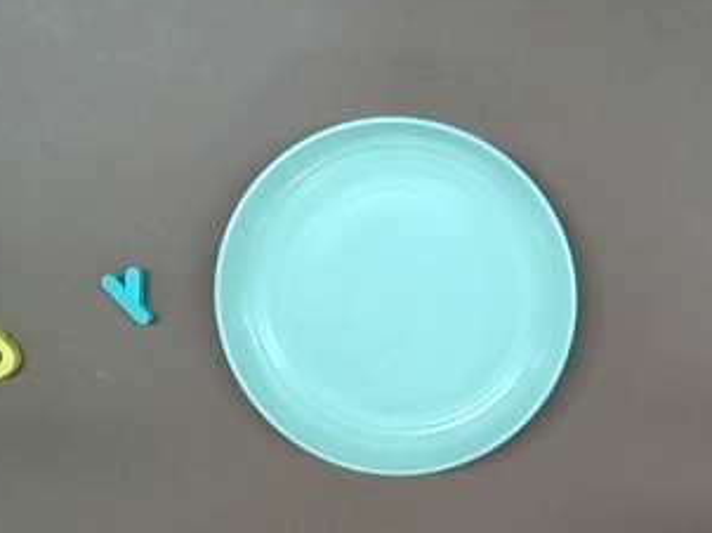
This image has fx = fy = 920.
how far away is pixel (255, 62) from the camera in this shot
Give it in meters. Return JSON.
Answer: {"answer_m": 0.530}
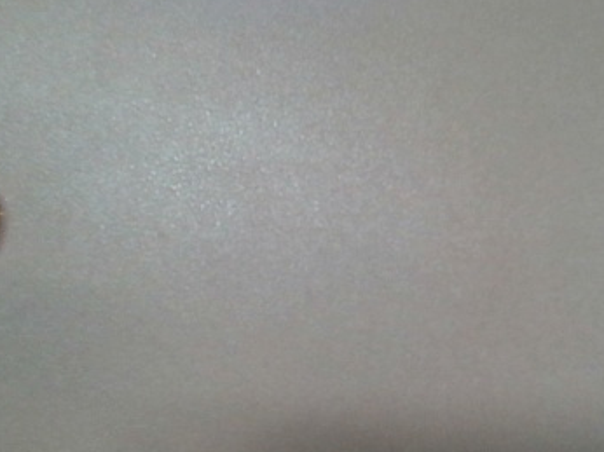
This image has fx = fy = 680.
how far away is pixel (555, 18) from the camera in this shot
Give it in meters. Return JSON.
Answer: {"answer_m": 0.161}
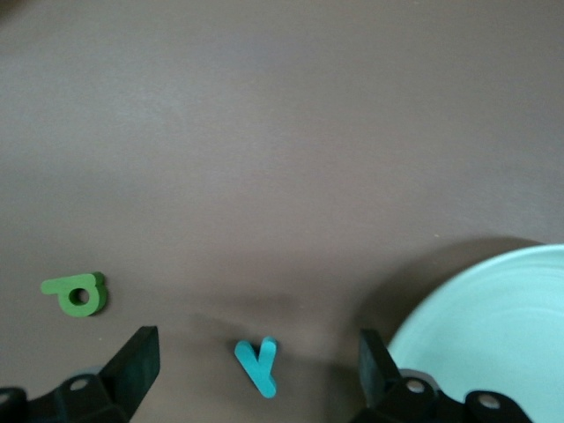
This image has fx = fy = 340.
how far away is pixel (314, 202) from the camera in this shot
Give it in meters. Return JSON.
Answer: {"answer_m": 0.196}
